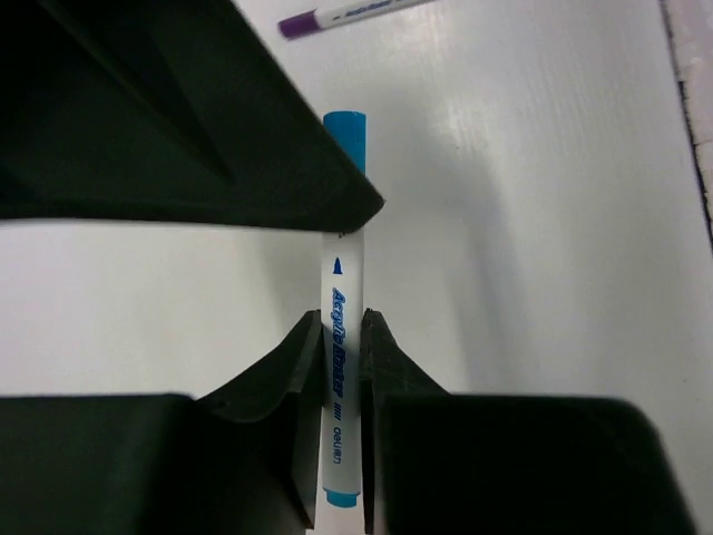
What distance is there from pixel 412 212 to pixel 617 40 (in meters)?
0.156

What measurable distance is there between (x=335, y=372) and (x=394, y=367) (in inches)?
1.65

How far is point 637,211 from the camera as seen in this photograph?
26.1cm

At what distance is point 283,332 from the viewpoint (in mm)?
358

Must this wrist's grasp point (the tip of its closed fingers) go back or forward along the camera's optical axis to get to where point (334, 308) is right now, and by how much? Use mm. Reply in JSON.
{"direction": "back", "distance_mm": 19}

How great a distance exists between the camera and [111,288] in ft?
1.360

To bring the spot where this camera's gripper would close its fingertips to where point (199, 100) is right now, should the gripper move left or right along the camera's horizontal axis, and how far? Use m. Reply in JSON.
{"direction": "left", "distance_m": 0.026}

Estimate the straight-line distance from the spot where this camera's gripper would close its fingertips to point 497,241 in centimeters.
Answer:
17.6

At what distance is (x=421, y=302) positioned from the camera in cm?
31.5

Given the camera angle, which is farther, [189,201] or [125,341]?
[125,341]

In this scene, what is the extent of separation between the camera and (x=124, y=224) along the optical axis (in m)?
0.398

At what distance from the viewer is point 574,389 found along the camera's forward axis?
0.289 m

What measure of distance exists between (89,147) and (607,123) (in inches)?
10.75

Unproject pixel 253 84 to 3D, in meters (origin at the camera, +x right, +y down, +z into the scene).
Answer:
(-0.022, -0.038, 0.090)

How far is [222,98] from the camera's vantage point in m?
0.090

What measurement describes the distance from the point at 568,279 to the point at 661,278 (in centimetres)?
5.1

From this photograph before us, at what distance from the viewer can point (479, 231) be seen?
0.293 m

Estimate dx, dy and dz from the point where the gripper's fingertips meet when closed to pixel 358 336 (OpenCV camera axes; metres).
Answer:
(0.006, 0.002, -0.018)

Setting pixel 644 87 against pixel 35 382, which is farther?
pixel 35 382

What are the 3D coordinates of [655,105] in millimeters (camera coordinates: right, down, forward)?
(170, -94, 249)

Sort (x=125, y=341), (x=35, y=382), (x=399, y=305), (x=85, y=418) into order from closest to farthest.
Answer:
(x=85, y=418), (x=399, y=305), (x=125, y=341), (x=35, y=382)

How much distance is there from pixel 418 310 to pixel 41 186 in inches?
10.22

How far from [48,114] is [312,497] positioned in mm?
102

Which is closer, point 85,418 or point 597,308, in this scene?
point 85,418

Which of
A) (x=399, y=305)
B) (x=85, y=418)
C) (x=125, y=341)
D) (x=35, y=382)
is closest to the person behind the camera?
(x=85, y=418)

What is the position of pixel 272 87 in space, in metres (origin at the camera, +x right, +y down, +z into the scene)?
(-0.019, -0.038, 0.092)

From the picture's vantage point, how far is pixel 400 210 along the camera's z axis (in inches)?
12.18
